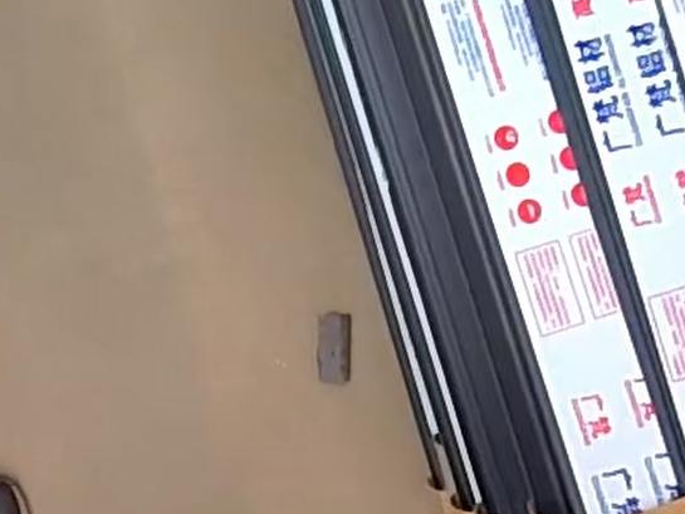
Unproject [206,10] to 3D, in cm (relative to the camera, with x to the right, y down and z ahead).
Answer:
(-13.6, -24.7, 95.6)

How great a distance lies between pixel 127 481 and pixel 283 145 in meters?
0.38

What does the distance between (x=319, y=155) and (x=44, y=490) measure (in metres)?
0.44

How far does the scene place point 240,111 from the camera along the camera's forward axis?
964 millimetres

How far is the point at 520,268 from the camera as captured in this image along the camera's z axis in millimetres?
508

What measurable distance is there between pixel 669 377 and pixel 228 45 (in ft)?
1.94

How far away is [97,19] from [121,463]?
453mm

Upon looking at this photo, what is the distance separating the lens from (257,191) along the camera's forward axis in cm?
97.1

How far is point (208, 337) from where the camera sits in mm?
979

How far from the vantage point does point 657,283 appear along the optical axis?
51.8 cm

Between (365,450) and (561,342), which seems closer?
(561,342)

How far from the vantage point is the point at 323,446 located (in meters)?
0.97

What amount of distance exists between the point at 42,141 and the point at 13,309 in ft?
0.58

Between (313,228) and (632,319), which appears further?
(313,228)

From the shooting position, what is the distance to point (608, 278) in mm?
516

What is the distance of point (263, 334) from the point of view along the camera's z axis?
980mm

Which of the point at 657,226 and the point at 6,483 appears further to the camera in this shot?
the point at 6,483

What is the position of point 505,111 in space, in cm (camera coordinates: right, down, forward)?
(8.4, -7.6, 50.9)

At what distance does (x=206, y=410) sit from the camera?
0.98 meters

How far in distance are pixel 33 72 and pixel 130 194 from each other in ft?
0.53

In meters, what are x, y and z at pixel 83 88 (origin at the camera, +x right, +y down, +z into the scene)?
(-0.264, -0.172, 0.965)
